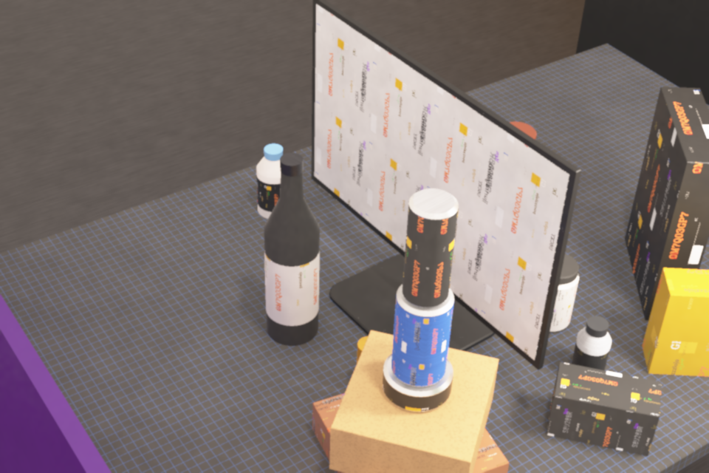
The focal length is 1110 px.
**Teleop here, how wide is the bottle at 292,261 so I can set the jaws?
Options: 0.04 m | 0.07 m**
0.07 m

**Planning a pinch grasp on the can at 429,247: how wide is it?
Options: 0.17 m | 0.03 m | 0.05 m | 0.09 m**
0.05 m

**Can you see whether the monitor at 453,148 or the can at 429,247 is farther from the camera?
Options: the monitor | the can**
the monitor

